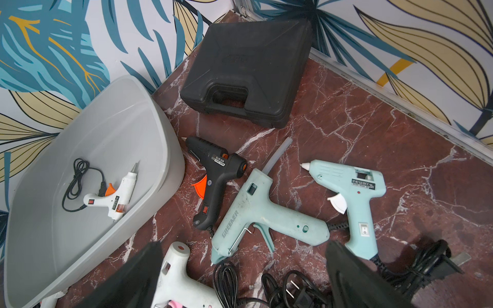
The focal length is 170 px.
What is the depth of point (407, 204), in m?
0.241
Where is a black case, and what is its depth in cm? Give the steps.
Pixel: (252, 57)
Endpoints: (234, 116), (256, 22)
Apparent span = √((256 − 234)² + (116 − 22)²) = 97 px
True span ≈ 18.5 cm
Depth = focal length × true span ÷ apparent span = 170 × 18.5 ÷ 97 = 32.4 cm
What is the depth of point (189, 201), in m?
0.367
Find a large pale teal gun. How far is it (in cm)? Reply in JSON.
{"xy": [252, 209], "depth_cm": 27.9}
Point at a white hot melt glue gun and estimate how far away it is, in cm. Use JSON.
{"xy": [115, 199], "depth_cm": 40.2}
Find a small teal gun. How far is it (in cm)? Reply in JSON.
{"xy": [358, 184], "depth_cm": 24.6}
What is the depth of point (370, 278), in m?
0.066
